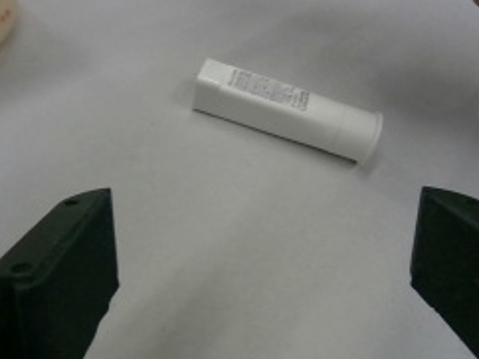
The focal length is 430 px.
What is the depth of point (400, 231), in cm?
20.1
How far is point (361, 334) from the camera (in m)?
0.166
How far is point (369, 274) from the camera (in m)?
0.183
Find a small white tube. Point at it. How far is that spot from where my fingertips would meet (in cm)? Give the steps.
Where the fingertips would meet: pixel (268, 211), depth ≈ 11.4 cm
Small white tube: pixel (238, 96), depth ≈ 20.5 cm
Ahead = object depth - fingertip depth = 20.5 - 11.4 = 9.1 cm
Right of the fingertips ≈ -0.6 cm
Down from the fingertips ≈ -4.9 cm
Straight-line distance = sqrt(ahead^2 + right^2 + down^2) = sqrt(9.1^2 + (-0.6)^2 + (-4.9)^2) = 10.4 cm
